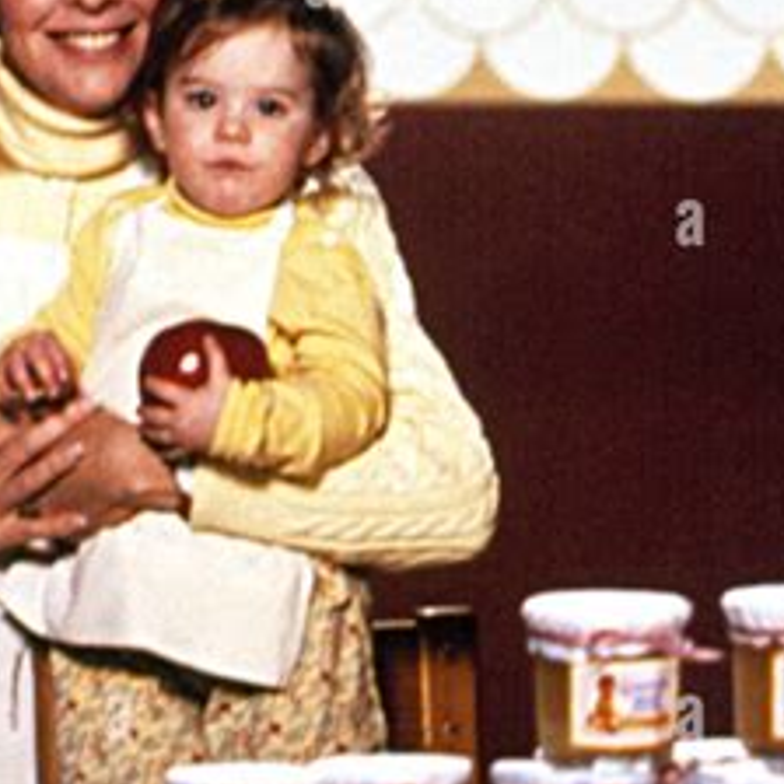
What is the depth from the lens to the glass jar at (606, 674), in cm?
439.5
